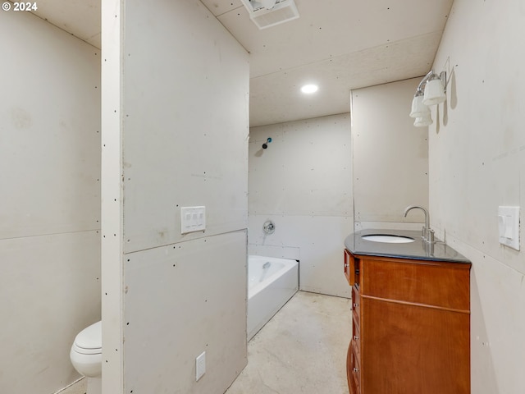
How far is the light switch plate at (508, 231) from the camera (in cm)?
74.3
